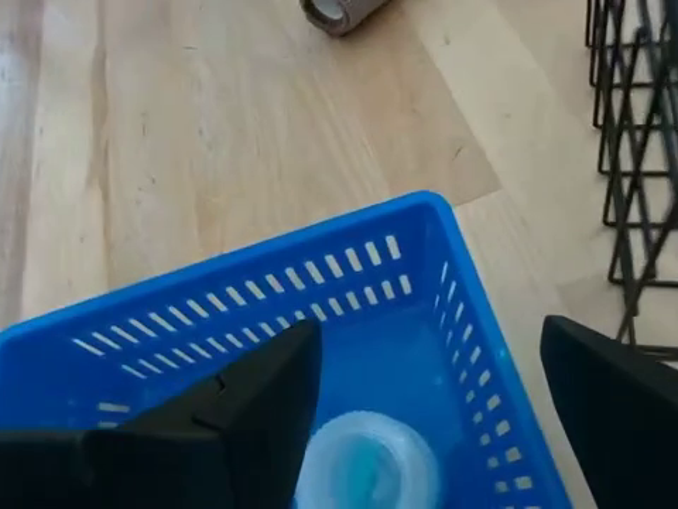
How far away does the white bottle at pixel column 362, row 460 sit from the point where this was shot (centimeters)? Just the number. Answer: 10.7
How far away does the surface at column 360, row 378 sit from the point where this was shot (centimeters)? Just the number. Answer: 17.4
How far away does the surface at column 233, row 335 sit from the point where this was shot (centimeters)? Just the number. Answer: 17.7
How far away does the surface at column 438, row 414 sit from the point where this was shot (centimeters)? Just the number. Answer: 16.0
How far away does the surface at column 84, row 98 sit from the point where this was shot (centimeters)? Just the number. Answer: 29.9
